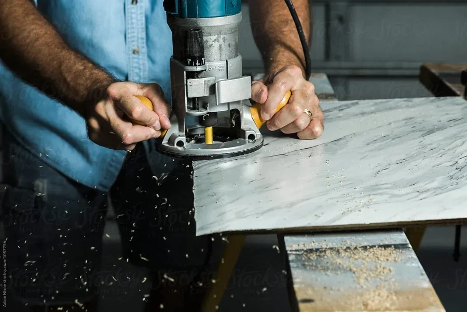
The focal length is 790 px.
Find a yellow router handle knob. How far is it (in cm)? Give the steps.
Location: (150, 107)
Edge pixels: (138, 95), (160, 137)
Size in pixels = sqrt((160 - 138)^2 + (137 - 95)^2) = 47 px
Actual size ≈ 7.0 cm
Depth = focal length * actual size / size in pixels = 790 * 7.0 / 47 = 117.7 cm
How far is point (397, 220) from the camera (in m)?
0.978
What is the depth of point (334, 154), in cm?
118.4
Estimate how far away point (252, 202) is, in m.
1.034
